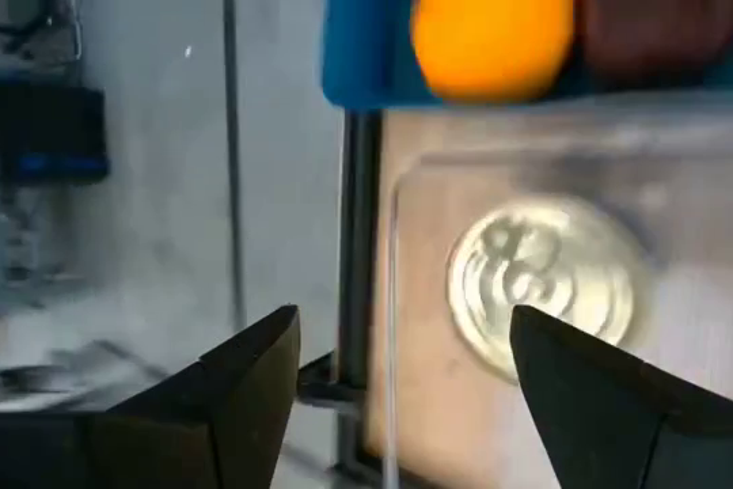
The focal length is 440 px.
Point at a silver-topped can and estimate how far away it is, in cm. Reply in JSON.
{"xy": [546, 284], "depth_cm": 23.4}
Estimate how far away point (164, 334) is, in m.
2.06
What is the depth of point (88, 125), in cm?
200.3
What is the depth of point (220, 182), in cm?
164.4
